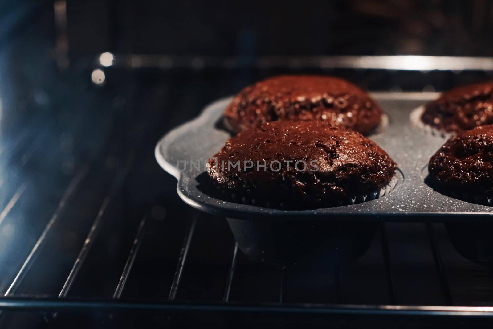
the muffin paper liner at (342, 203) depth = 11.0 inches.
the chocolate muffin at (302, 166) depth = 11.1 inches.
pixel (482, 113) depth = 13.4 inches.
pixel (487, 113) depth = 13.4 inches.
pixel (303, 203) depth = 10.8 inches.
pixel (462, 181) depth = 11.2 inches.
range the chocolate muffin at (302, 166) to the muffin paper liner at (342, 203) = 0.8 inches.
